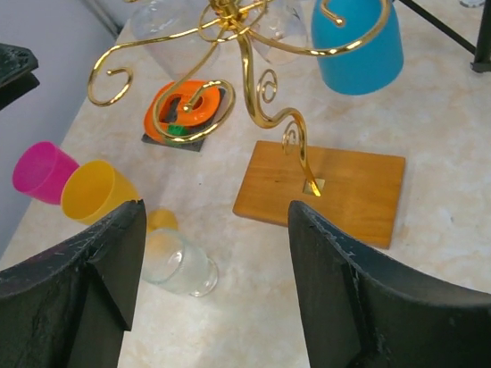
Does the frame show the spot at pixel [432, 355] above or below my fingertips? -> below
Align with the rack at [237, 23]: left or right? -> right
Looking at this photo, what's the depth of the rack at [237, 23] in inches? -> 11.3 inches
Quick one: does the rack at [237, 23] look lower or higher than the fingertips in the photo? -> higher
